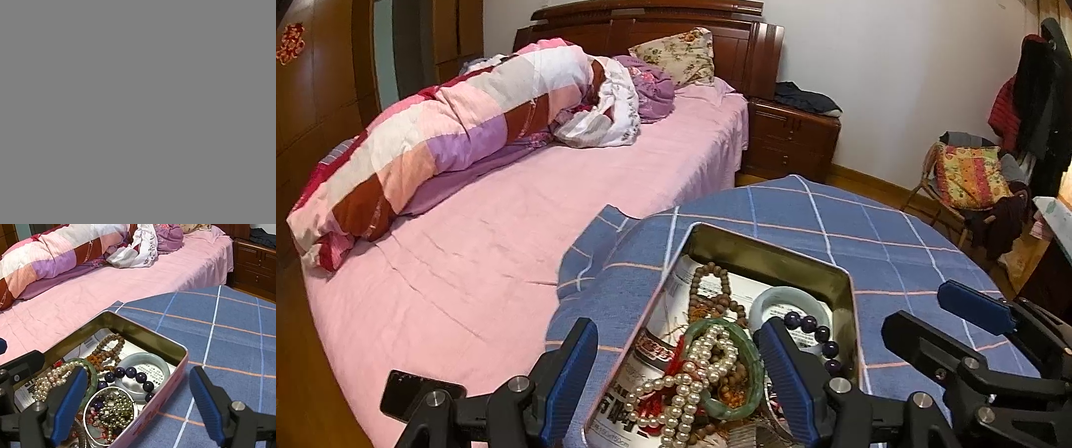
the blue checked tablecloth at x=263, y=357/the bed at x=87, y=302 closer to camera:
The blue checked tablecloth.
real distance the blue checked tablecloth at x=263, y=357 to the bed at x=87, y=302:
618 mm.
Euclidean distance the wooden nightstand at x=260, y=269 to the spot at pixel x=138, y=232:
1077 mm.
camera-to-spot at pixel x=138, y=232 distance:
982 mm.
